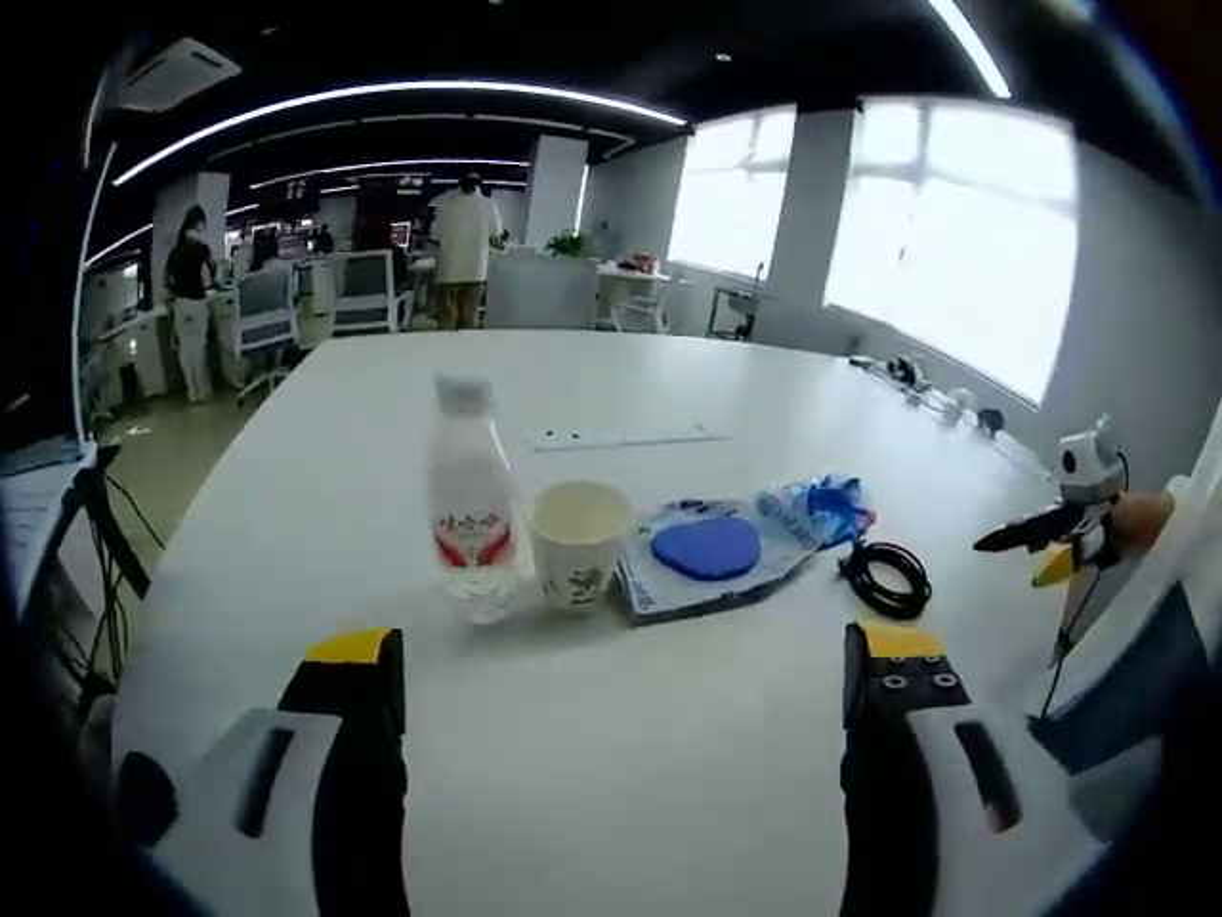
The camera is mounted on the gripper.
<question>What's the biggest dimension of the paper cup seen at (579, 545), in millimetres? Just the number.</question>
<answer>93</answer>
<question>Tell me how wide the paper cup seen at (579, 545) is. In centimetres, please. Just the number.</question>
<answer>5.4</answer>
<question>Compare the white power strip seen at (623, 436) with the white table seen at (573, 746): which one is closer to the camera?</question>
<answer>white table</answer>
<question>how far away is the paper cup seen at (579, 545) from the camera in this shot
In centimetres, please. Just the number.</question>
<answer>23.6</answer>
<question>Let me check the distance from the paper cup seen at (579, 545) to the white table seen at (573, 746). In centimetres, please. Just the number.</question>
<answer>12.6</answer>
